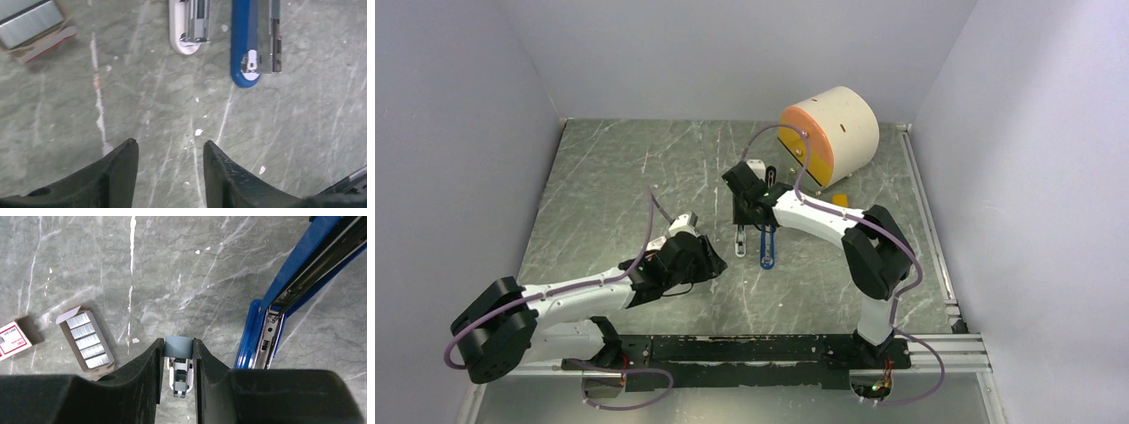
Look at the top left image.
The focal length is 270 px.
(1) At what distance from the camera does the surface at x=58, y=144 appear?
Solution: Depth: 16.8 centimeters.
(2) i need the depth for the open cardboard tray at x=46, y=42
Solution: 15.5 centimeters, roughly.
(3) Looking at this photo, what's the depth of the surface at x=81, y=23?
Solution: It's 16.9 centimeters away.
(4) Can you tell if the surface at x=122, y=147 is more than 7 centimeters away from the camera? (yes/no)
Solution: Yes.
(5) Depth estimate for the surface at x=188, y=80, please.
Solution: It's roughly 22.1 centimeters from the lens.
(6) Depth to the surface at x=1, y=83, please.
Solution: Its depth is about 14.7 centimeters.
(7) Please compute the straight-line distance between the open cardboard tray at x=46, y=42 and the surface at x=58, y=144.
Solution: 6.3 centimeters or so.
